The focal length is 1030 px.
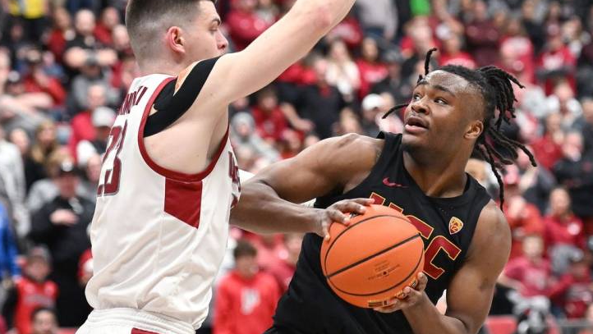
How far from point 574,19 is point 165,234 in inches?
643

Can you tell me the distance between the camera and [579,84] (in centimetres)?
1718

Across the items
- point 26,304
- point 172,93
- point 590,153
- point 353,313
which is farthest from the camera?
point 590,153

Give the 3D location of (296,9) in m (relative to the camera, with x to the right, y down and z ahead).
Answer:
(0.00, -0.53, 3.44)

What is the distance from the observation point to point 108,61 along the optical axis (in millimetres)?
12077

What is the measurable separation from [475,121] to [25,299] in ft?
17.7

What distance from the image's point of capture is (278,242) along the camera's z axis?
33.8 feet

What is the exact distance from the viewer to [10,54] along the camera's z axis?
12338 mm

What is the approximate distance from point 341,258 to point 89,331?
93cm

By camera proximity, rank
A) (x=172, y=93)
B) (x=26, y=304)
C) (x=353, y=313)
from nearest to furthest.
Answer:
1. (x=172, y=93)
2. (x=353, y=313)
3. (x=26, y=304)

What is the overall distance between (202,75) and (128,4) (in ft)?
1.97

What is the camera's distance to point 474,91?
4463mm

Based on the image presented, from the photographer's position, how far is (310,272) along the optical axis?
4.34m

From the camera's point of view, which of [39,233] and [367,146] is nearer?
[367,146]

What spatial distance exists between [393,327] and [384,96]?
9730mm

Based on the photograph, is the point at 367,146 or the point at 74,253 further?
the point at 74,253

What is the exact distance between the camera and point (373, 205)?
3.80 metres

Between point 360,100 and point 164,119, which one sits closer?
point 164,119

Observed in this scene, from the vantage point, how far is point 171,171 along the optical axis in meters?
3.50

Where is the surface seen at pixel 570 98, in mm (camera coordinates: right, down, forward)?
(4292, -1081, 16027)

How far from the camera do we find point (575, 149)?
46.8ft

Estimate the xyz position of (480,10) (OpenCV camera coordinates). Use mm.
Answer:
(3156, -2685, 17525)

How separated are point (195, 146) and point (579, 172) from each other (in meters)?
10.8
